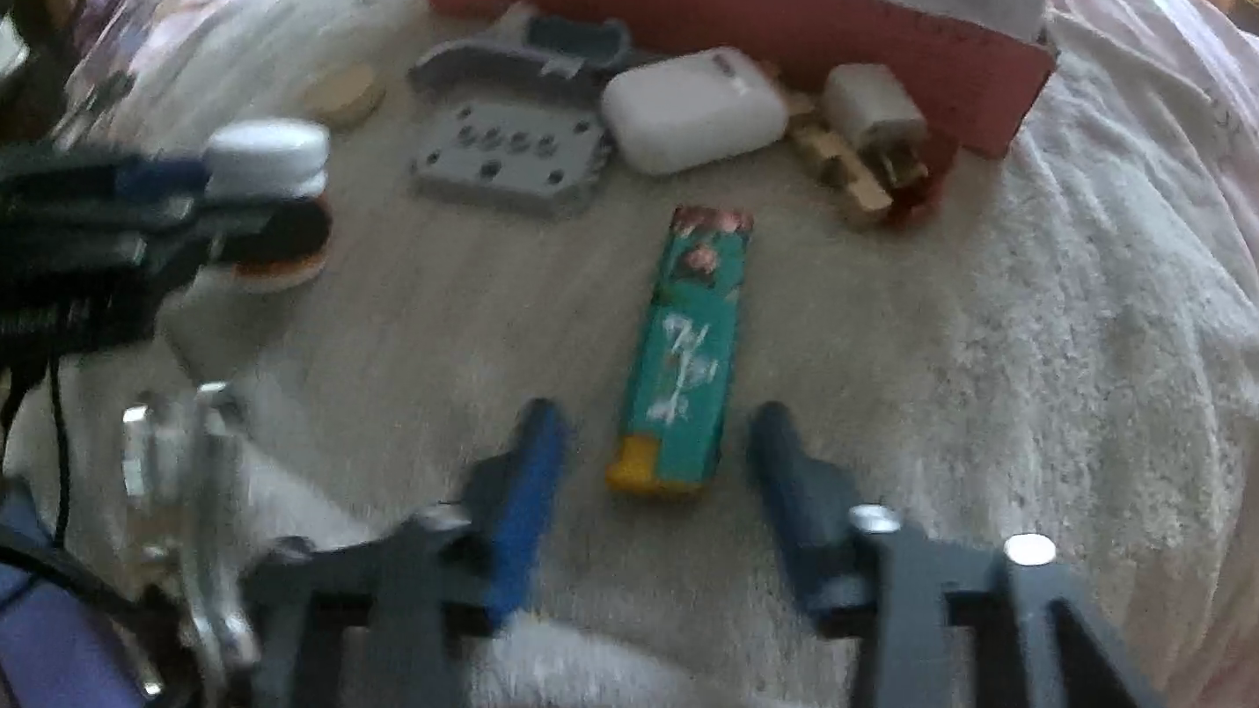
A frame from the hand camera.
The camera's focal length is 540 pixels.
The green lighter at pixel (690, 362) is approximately 2.3 centimeters in width.
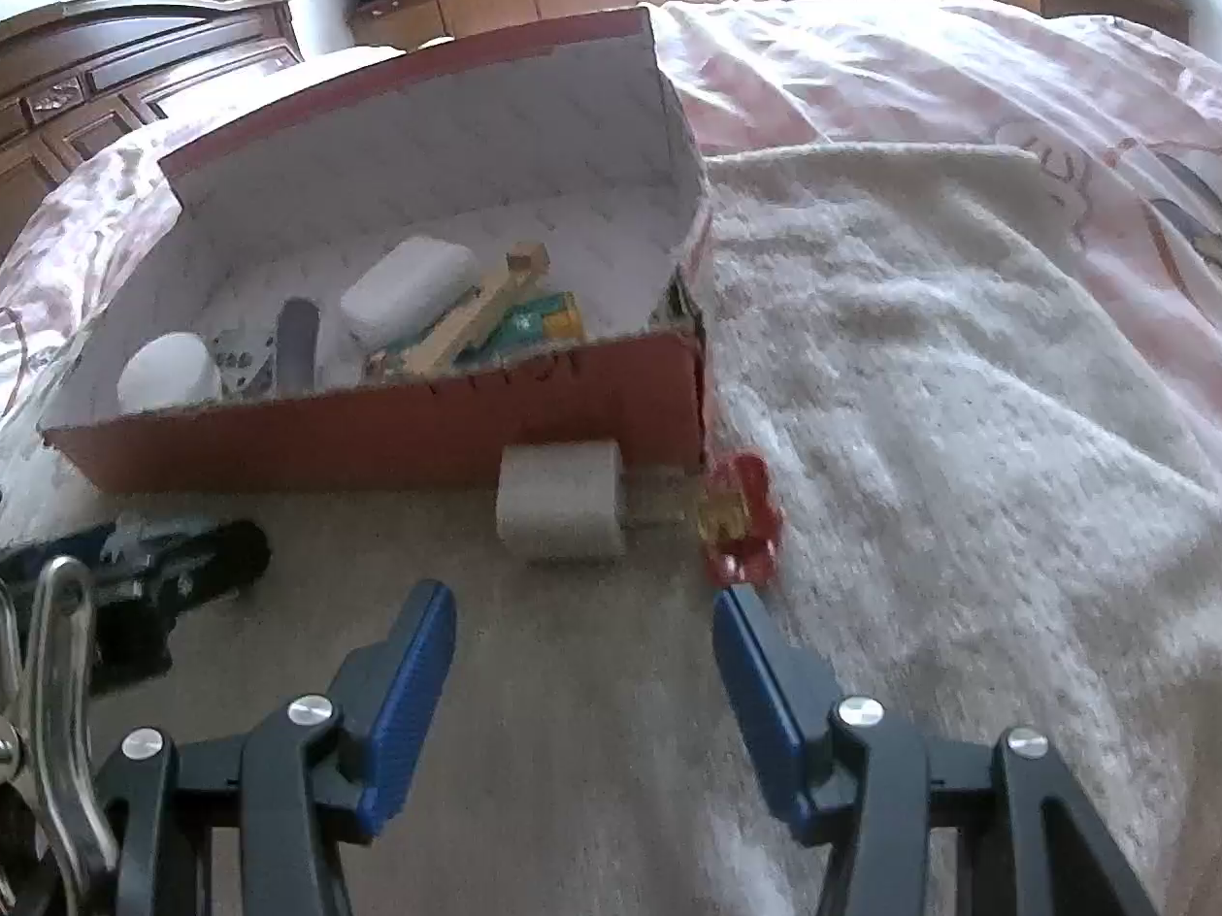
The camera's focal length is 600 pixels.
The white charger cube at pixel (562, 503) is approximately 3.1 centimeters in width.
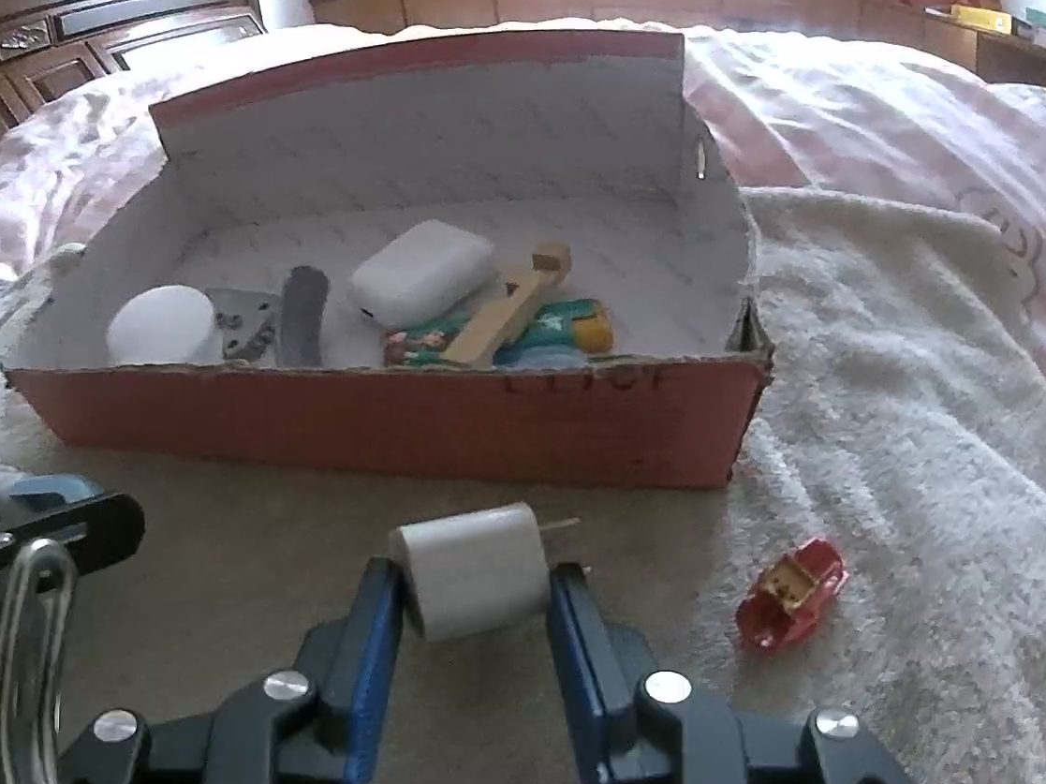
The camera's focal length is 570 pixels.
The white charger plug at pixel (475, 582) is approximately 2.8 centimeters in width.
